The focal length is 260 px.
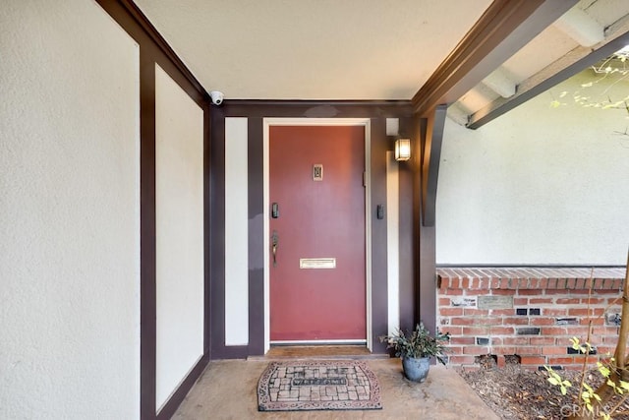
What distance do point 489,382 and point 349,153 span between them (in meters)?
2.03

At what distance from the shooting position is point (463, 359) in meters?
2.10

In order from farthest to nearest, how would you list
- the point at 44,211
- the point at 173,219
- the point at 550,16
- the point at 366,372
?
the point at 366,372, the point at 173,219, the point at 550,16, the point at 44,211

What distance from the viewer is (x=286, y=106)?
219 centimetres

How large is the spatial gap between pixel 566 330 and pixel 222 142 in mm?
3114

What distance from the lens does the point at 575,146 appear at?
2.22 meters

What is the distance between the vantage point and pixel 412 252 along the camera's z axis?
2189 mm

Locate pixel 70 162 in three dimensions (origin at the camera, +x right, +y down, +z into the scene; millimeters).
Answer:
(-849, -164, 921)

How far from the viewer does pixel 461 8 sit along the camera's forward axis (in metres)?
1.18

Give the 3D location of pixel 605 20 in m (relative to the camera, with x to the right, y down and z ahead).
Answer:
(1.33, -0.86, 1.21)

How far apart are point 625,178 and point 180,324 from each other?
3.62 metres

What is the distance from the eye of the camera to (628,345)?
1.97 metres

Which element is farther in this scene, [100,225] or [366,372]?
[366,372]

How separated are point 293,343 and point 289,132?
5.98 feet

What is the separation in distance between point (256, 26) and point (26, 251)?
49.8 inches

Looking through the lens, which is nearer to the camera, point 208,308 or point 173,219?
point 173,219

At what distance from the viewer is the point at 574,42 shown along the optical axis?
4.44ft

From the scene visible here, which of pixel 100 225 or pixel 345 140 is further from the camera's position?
pixel 345 140

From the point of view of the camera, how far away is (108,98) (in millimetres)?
1101

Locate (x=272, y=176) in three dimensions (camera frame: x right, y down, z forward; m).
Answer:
(-0.36, -0.29, 2.28)

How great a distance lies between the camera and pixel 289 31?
52.0 inches

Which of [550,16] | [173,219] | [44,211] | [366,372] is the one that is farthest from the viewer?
[366,372]

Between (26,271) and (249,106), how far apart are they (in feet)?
5.81
